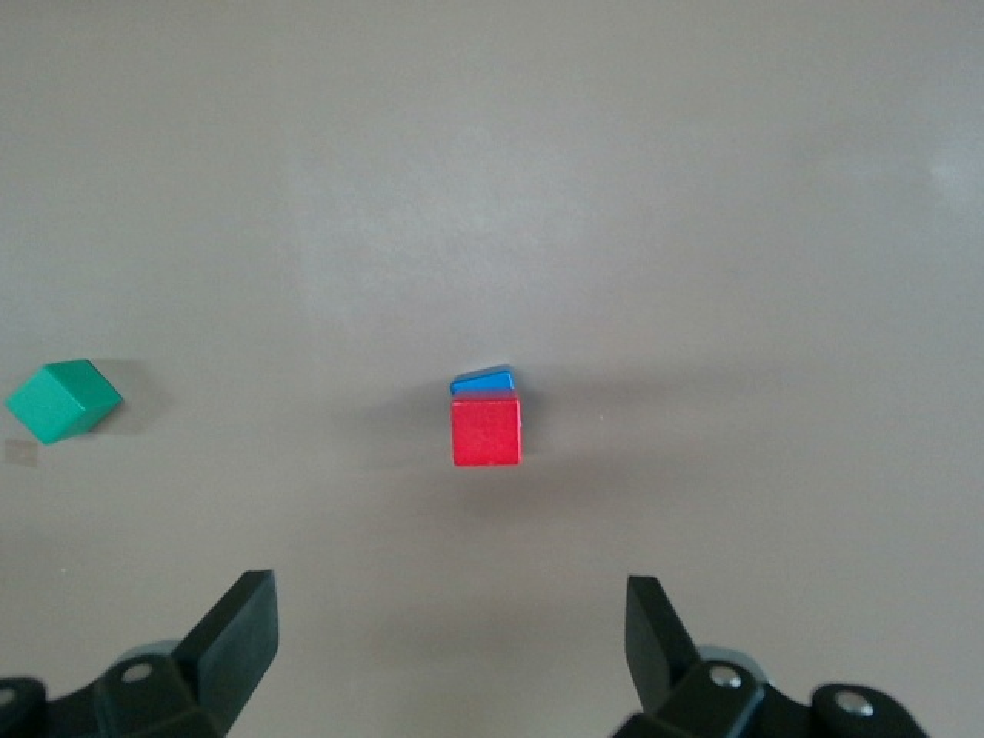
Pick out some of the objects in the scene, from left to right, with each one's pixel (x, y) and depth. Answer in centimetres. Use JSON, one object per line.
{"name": "green cube", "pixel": [63, 400], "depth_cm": 47.9}
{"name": "red cube", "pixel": [486, 426], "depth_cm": 43.1}

